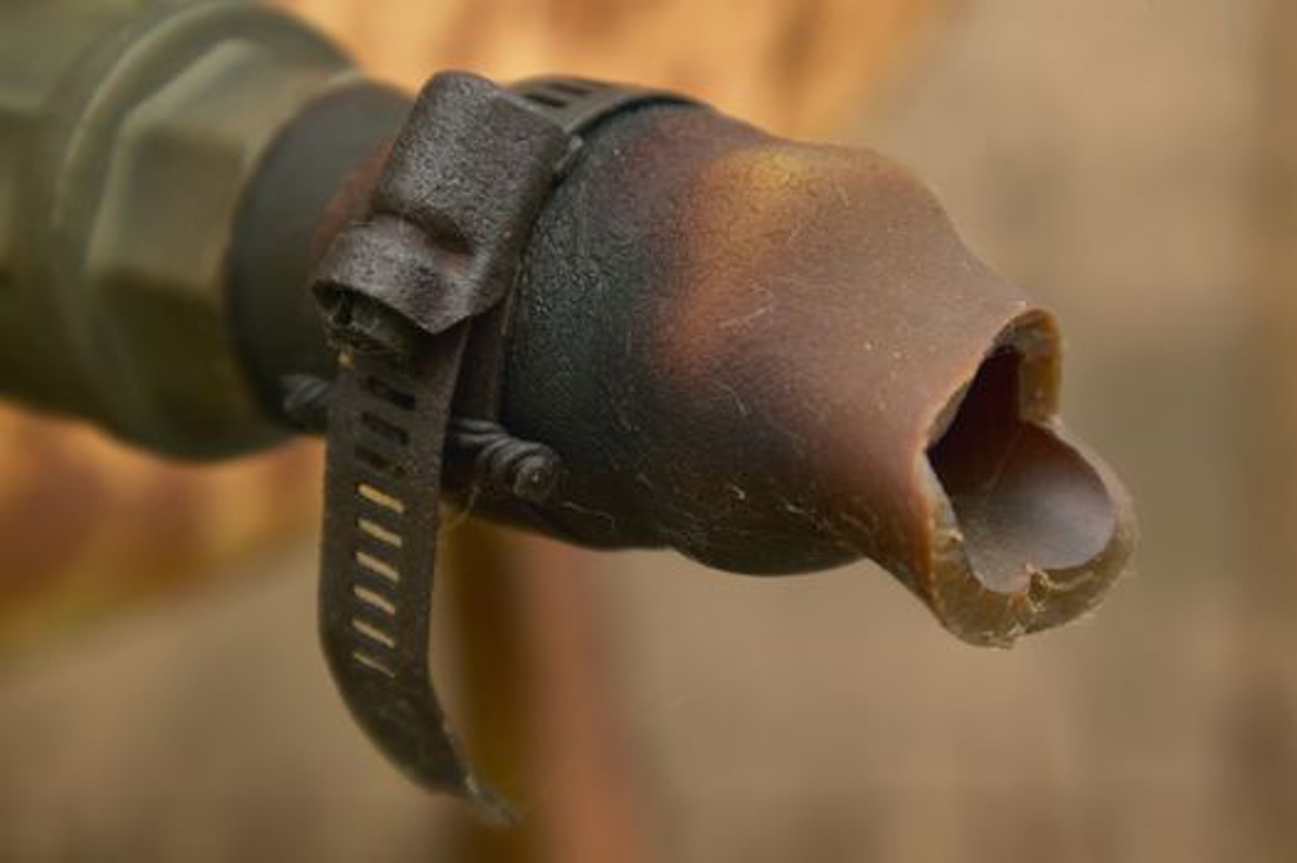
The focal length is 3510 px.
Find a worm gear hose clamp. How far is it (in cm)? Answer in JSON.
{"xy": [417, 376], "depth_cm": 30.8}
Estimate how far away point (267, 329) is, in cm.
34.6
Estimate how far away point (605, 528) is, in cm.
31.3
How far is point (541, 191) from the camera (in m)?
0.31
